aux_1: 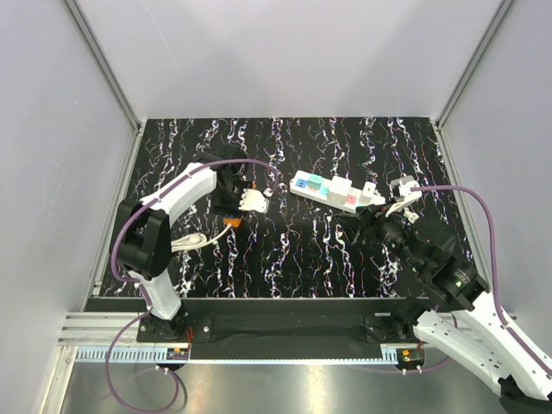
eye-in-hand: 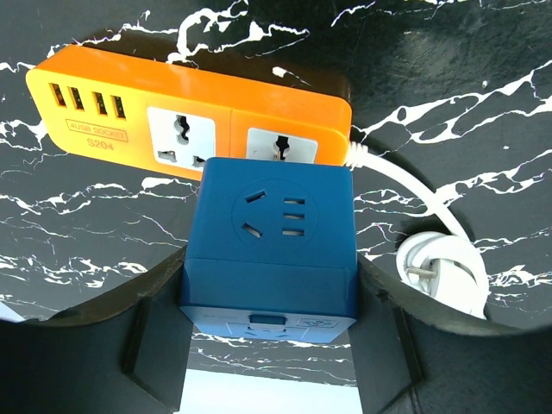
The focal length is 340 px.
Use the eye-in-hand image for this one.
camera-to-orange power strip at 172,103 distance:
15.5 centimetres.
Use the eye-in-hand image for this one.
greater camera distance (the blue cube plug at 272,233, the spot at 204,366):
The spot at 204,366.
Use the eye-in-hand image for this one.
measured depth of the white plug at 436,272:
21.3 centimetres.
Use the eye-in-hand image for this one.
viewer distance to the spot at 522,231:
20.9 centimetres.
